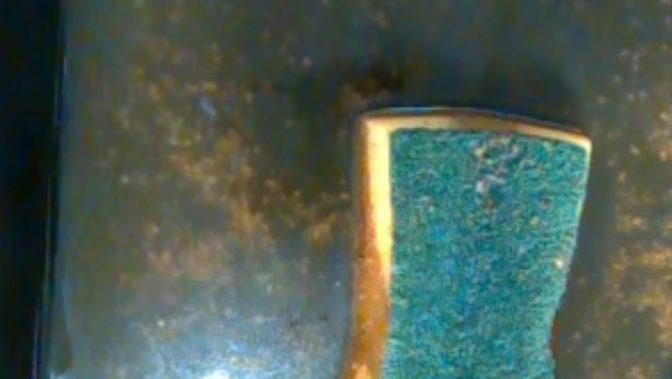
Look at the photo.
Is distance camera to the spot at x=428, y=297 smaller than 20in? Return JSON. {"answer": true}
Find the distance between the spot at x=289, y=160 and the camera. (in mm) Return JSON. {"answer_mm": 194}
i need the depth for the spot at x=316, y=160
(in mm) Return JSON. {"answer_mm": 194}
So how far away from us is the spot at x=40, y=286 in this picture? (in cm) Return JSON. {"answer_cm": 19.5}
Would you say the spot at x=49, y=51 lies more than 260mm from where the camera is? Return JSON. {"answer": false}
